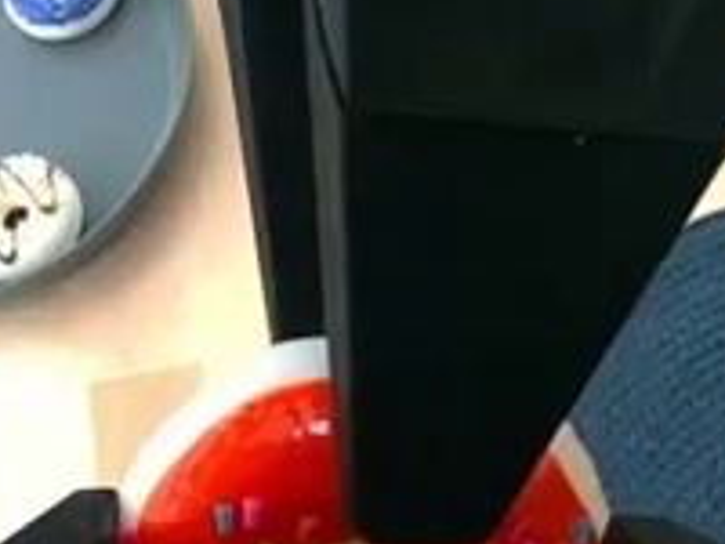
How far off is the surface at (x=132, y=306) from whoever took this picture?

42.7 centimeters

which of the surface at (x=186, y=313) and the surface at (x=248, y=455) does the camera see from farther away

the surface at (x=186, y=313)

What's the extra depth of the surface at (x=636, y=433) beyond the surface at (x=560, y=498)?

28.1 centimeters

